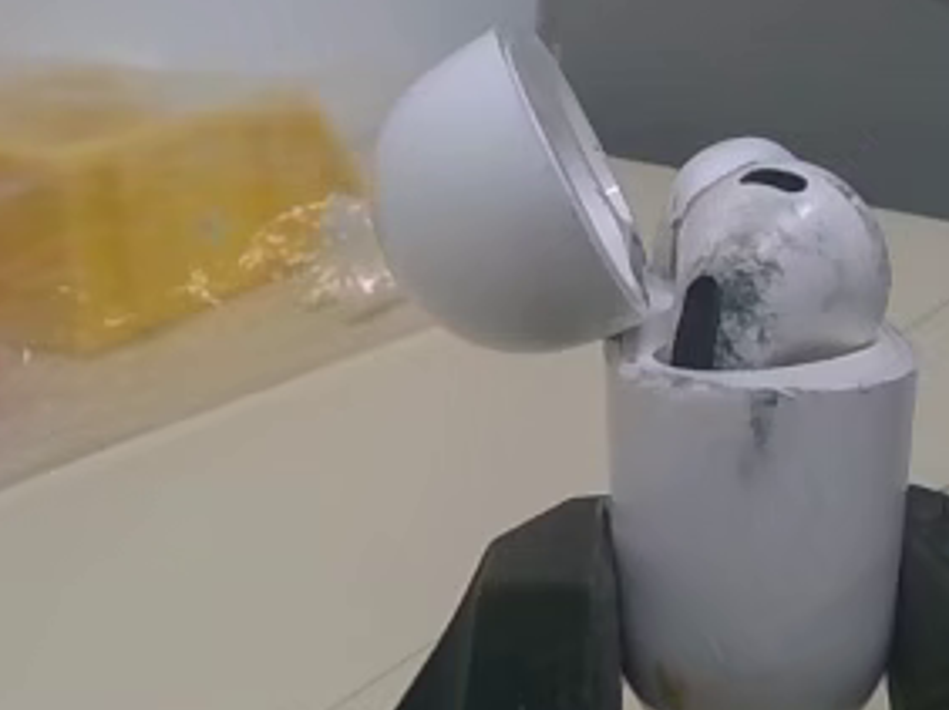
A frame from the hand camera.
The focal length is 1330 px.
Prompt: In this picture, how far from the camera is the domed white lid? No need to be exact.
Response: 8 centimeters

